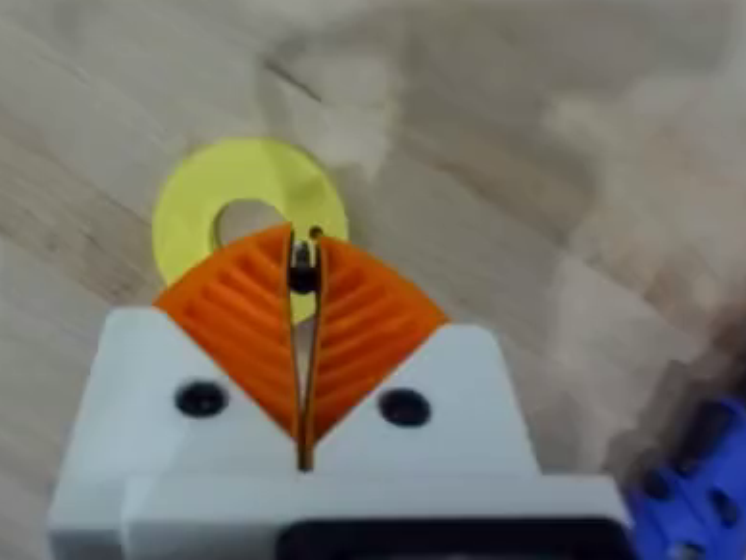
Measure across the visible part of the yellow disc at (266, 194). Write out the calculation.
Real span: about 8.2 cm
Endpoints: (152, 223), (329, 179)
Span in pixels = sqrt((329 - 152)^2 + (223 - 179)^2) = 182 px
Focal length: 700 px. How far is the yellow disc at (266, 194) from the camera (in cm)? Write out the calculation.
Distance = focal length * real span / span in pixels = 700 * 8.2 / 182 = 31.5 cm
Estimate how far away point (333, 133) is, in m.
0.314
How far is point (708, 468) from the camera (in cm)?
29.7
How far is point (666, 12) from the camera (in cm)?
29.0
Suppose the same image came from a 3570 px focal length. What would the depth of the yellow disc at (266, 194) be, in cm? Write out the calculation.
Distance = focal length * real span / span in pixels = 3570 * 8.2 / 182 = 160.8 cm
